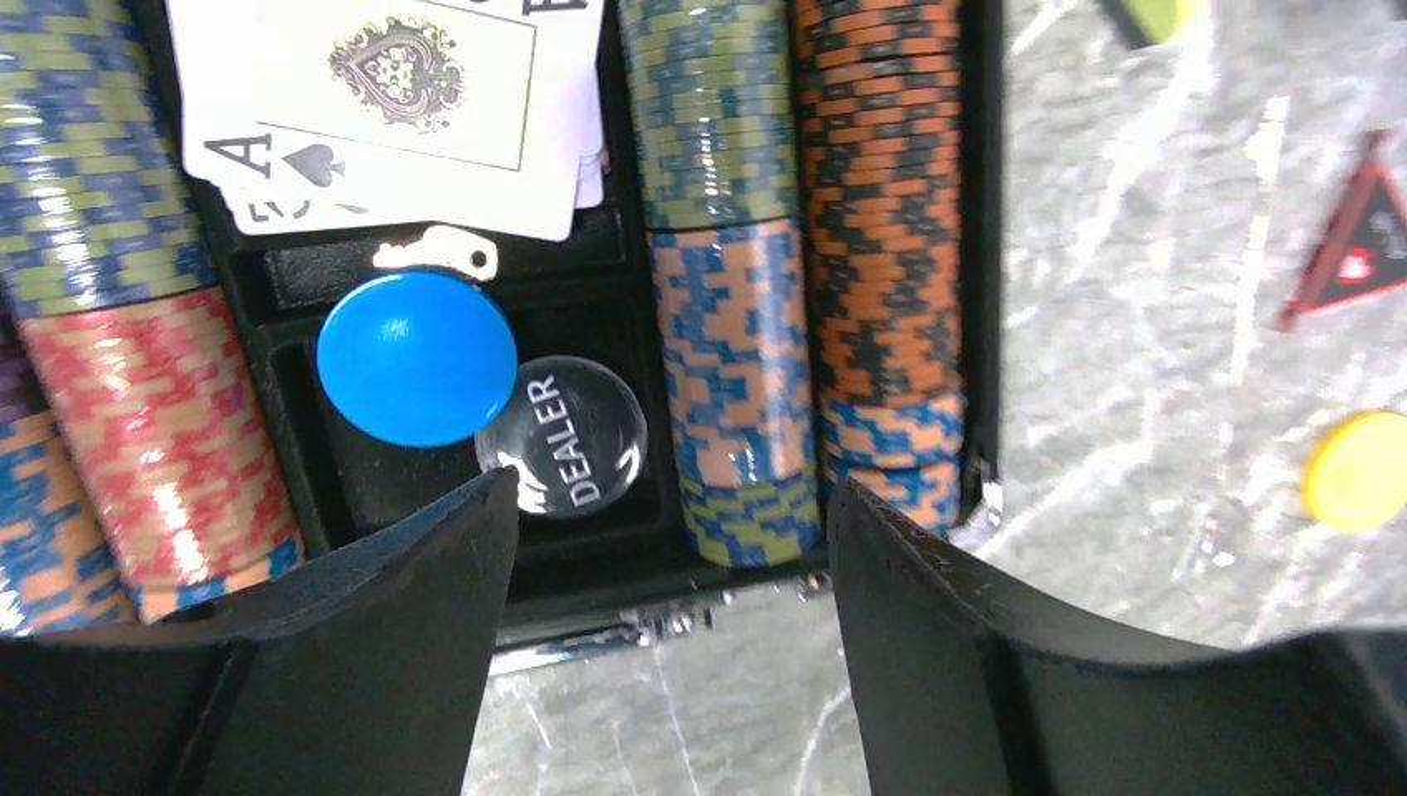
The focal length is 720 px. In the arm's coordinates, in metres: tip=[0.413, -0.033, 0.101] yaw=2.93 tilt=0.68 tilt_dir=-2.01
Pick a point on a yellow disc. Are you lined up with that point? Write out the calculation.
Yellow disc: pixel (1356, 476)
Where the gripper would land if lowered vertically: (641, 413)
Gap right in the image ≈ 0.293 m
Gap up in the image ≈ -0.040 m
Image right, in the arm's axes = (cos(yaw), sin(yaw)) = (cos(2.93), sin(2.93)) = (-0.978, 0.210)
Image up, in the arm's axes = (-sin(yaw), cos(yaw)) = (-0.210, -0.978)
Move = gap right × image right + gap up × image up = 0.293 × (-0.978, 0.210) + (-0.040) × (-0.210, -0.978) = (-0.278, 0.101) m
New position = tip + move = (0.413, -0.033) + (-0.278, 0.101) = (0.135, 0.068) m
Length of the move = √((-0.278)² + 0.101²) = 0.296 m
Lined up (within 0.02 m)? 0.296 ≥ 0.02, so no
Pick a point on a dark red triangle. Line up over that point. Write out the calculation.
Dark red triangle: pixel (1356, 269)
Where the gripper would land if lowered vertically: (641, 413)
Gap right in the image ≈ 0.261 m
Gap up in the image ≈ 0.043 m
Image right, in the arm's axes = (cos(yaw), sin(yaw)) = (cos(2.93), sin(2.93)) = (-0.978, 0.210)
Image up, in the arm's axes = (-sin(yaw), cos(yaw)) = (-0.210, -0.978)
Move = gap right × image right + gap up × image up = 0.261 × (-0.978, 0.210) + 0.043 × (-0.210, -0.978) = (-0.264, 0.013) m
New position = tip + move = (0.413, -0.033) + (-0.264, 0.013) = (0.149, -0.020) m
Length of the move = √((-0.264)² + 0.013²) = 0.264 m
Lined up before the move (within 0.02 m)? 0.264 ≥ 0.02, so no
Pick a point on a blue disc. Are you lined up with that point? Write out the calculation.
Blue disc: pixel (417, 352)
Where the gripper would land if lowered vertically: (641, 413)
Gap right in the image ≈ -0.059 m
Gap up in the image ≈ 0.020 m
Image right, in the arm's axes = (cos(yaw), sin(yaw)) = (cos(2.93), sin(2.93)) = (-0.978, 0.210)
Image up, in the arm's axes = (-sin(yaw), cos(yaw)) = (-0.210, -0.978)
Move = gap right × image right + gap up × image up = -0.059 × (-0.978, 0.210) + 0.020 × (-0.210, -0.978) = (0.054, -0.032) m
New position = tip + move = (0.413, -0.033) + (0.054, -0.032) = (0.467, -0.065) m
Length of the move = √(0.054² + (-0.032)²) = 0.063 m
Lined up (within 0.02 m)? 0.063 ≥ 0.02, so no
